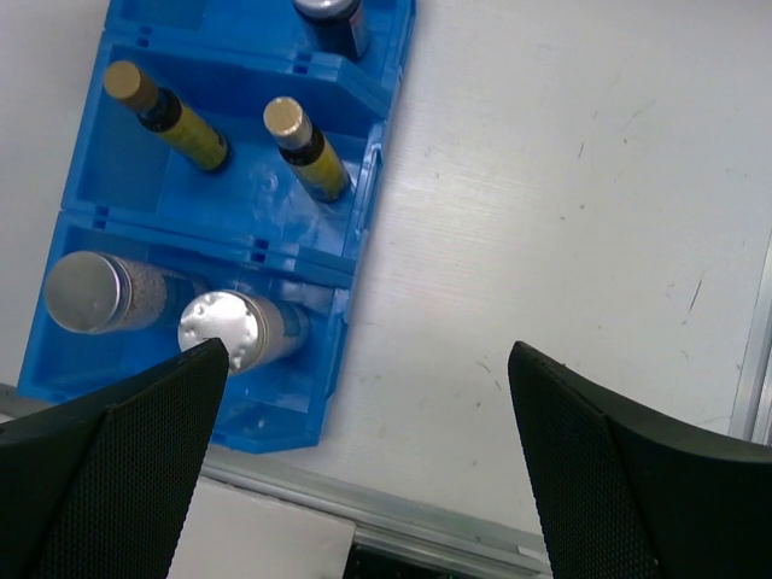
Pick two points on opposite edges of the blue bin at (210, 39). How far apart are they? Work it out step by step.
Real span ≈ 24.7 cm
Edge pixels: (71, 168), (367, 234)
Span in the image = sqrt((367 - 71)^2 + (234 - 168)^2) = 303 px
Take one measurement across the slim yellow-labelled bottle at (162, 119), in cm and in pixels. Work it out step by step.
Real span ≈ 3.3 cm
Edge pixels: (152, 131), (179, 100)
Span in the image = sqrt((179 - 152)^2 + (131 - 100)^2) = 41 px
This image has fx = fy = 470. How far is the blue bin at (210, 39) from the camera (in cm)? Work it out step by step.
Distance = focal length * real span / span in the image = 470 * 24.7 / 303 = 38.3 cm
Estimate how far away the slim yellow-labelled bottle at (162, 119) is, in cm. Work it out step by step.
Distance = focal length * real span / span in the image = 470 * 3.3 / 41 = 37.8 cm
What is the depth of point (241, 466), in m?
0.467
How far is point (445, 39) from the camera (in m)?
0.472
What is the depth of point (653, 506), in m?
0.068
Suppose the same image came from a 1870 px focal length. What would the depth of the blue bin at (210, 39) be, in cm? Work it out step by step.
Distance = focal length * real span / span in the image = 1870 * 24.7 / 303 = 152.4 cm
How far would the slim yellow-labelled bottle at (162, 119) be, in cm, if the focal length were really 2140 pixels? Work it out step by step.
Distance = focal length * real span / span in the image = 2140 * 3.3 / 41 = 172.2 cm
